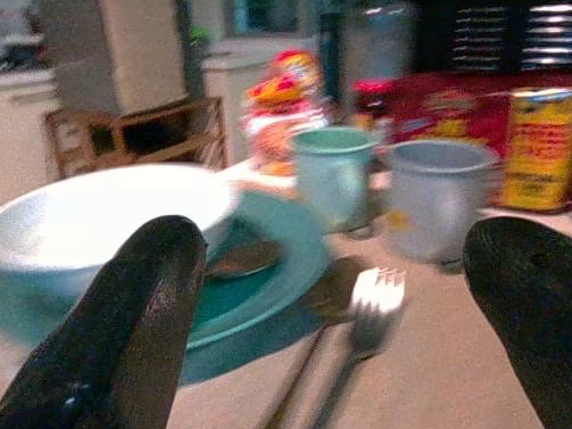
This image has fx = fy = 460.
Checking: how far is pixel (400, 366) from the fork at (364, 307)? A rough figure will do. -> Roughly 5 cm.
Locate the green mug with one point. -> (334, 172)
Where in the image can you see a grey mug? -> (431, 198)
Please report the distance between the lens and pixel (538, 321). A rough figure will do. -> The camera is 8 cm from pixel (538, 321).
